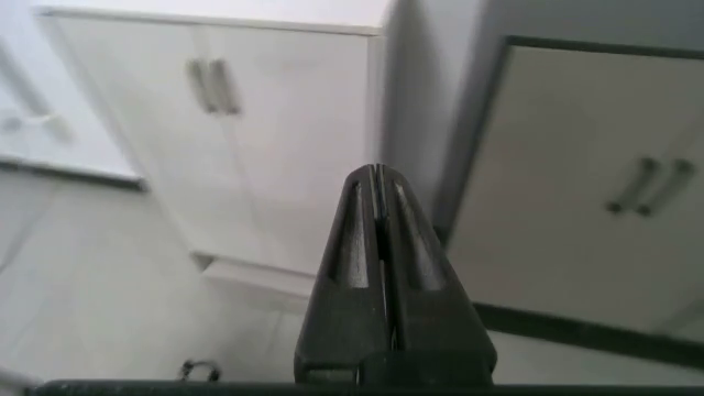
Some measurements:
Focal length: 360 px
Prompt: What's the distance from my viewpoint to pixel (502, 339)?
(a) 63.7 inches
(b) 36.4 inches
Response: (b) 36.4 inches

